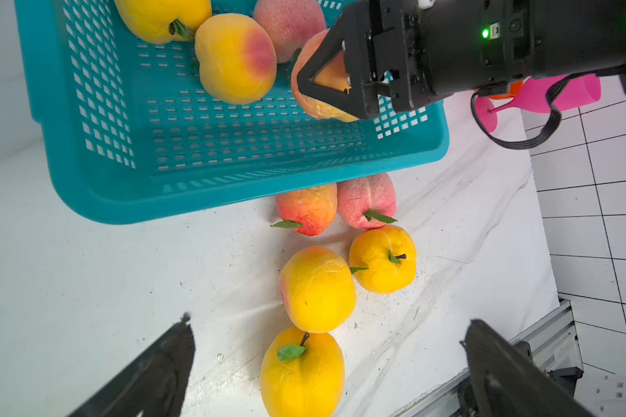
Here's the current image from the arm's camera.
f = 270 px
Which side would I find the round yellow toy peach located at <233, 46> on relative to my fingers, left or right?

left

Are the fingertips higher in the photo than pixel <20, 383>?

yes

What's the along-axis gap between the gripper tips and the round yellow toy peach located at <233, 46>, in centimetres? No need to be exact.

20

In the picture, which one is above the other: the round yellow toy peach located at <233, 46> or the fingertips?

the round yellow toy peach located at <233, 46>

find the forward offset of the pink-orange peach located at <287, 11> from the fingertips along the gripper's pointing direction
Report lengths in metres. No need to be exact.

0.26

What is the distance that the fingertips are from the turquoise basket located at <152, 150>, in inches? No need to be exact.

10

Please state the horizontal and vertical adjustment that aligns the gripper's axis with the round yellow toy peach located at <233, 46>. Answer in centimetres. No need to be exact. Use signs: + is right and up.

[-8, 8]

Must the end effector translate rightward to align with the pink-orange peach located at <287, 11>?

no

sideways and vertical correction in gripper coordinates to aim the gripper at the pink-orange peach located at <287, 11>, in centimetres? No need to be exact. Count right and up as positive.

[-3, 10]

